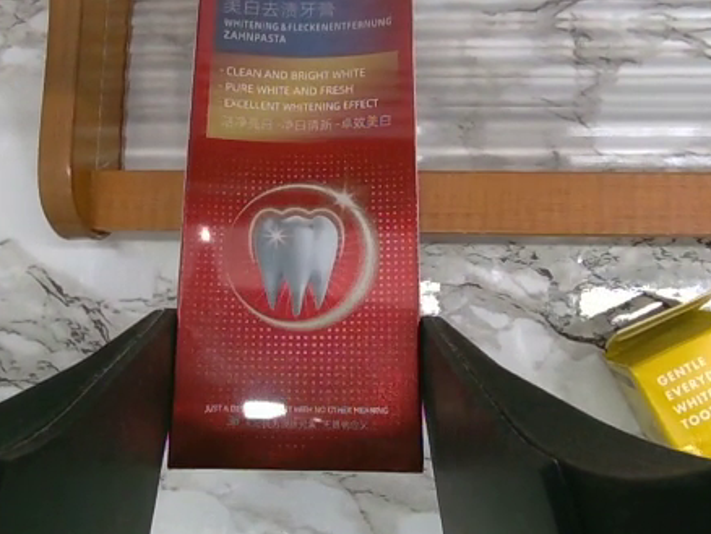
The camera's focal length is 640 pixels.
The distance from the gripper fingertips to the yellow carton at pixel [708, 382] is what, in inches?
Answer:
4.7 in
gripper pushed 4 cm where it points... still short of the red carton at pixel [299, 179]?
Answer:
no
